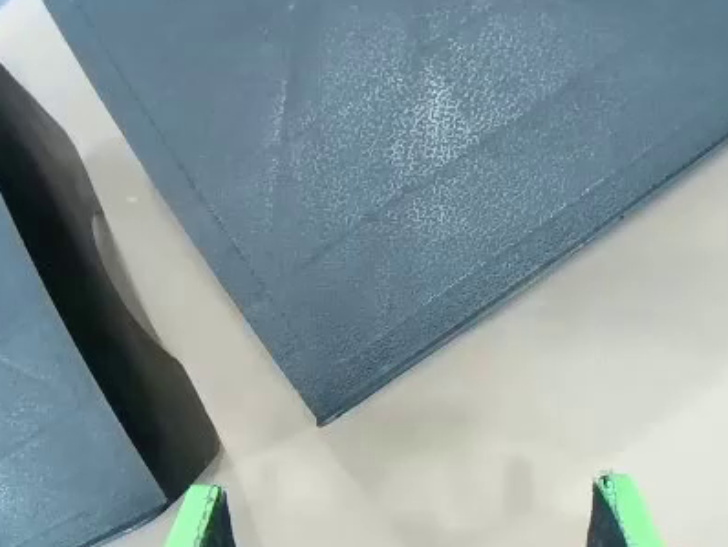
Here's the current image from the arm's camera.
Tell me whether pixel x=357, y=533 is closer to the camera than pixel x=288, y=132.
Answer: No.
ok so pixel x=703, y=494 and pixel x=198, y=394, which one is further away from the camera in this shot
Answer: Pixel x=198, y=394.
Estimate, in the real 3D scene, the distance from pixel x=703, y=494 to pixel x=357, y=533.
Answer: ~13.5 centimetres.
depth from camera for pixel x=150, y=385
Answer: ~23.3 centimetres.
Tell me the distance from the viewpoint to pixel x=553, y=284.
Answer: ~24.4 centimetres.
I want to know how far pixel x=633, y=247 is from the camera.
Answer: ~24.0 centimetres.
